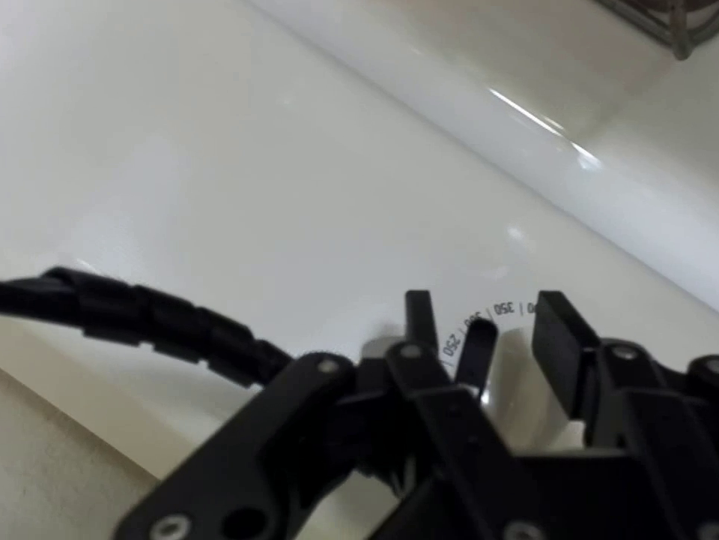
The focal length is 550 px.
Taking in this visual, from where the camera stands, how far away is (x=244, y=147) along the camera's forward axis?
0.204m

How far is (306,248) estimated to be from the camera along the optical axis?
0.193 m

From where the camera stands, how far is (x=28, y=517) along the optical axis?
0.307m

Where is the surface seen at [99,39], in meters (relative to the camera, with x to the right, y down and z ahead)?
(-0.097, -0.086, 0.211)

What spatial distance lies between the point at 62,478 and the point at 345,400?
0.903ft

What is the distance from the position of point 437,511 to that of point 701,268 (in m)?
0.304

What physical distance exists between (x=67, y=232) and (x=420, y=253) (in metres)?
0.118

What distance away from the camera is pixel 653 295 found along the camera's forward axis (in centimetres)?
20.8

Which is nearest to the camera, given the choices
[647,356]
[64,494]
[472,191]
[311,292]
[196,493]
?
[196,493]

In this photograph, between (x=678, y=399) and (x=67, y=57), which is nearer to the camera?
(x=678, y=399)

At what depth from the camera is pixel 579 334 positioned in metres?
0.140

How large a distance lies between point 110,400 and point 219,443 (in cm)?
10.4

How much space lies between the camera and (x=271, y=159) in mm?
205

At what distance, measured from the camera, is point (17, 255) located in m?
0.178

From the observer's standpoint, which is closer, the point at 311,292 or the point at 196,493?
the point at 196,493

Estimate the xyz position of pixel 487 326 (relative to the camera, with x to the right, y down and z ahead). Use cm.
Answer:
(4.5, 2.0, 19.1)

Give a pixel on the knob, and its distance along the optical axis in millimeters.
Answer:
(521, 391), 182 millimeters

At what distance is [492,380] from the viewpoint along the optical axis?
0.599ft
